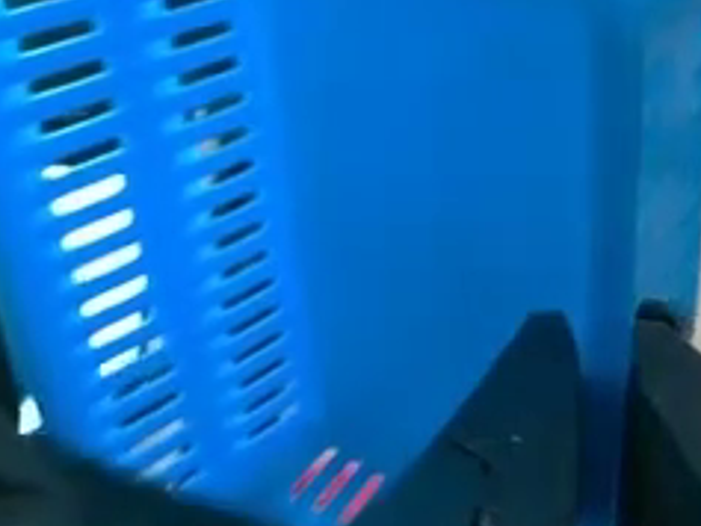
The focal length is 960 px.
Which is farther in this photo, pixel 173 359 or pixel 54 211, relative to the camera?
pixel 173 359

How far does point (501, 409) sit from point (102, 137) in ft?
0.39

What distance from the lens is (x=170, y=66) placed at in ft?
0.59

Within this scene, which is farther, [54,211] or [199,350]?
[199,350]

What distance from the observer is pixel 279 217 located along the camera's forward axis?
20.0cm

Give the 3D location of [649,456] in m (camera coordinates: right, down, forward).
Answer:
(0.025, 0.016, 0.077)

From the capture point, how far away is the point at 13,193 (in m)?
0.17

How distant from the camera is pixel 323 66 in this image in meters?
0.18

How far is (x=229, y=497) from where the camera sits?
20.8 centimetres

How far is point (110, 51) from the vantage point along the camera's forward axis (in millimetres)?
173

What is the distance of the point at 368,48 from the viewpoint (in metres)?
0.18

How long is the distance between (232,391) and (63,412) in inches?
1.36

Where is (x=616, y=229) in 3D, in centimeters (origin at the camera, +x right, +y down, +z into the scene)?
(2.4, -0.3, 8.4)

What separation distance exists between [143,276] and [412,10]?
0.234ft

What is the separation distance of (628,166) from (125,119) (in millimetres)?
118

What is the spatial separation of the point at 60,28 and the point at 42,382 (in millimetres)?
62

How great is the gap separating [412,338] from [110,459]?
0.06 metres

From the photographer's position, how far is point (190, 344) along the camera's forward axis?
0.648ft

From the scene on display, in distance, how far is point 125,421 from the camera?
192mm

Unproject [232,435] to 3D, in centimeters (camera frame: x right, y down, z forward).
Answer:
(-2.3, 3.5, 20.7)
